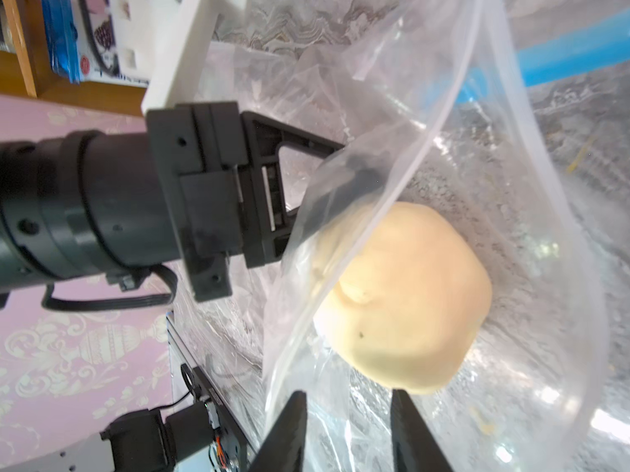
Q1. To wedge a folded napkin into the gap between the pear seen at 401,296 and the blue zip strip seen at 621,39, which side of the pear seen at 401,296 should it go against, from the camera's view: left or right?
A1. Right

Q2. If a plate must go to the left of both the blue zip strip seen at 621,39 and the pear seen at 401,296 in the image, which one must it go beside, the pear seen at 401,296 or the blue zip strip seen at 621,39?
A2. The pear

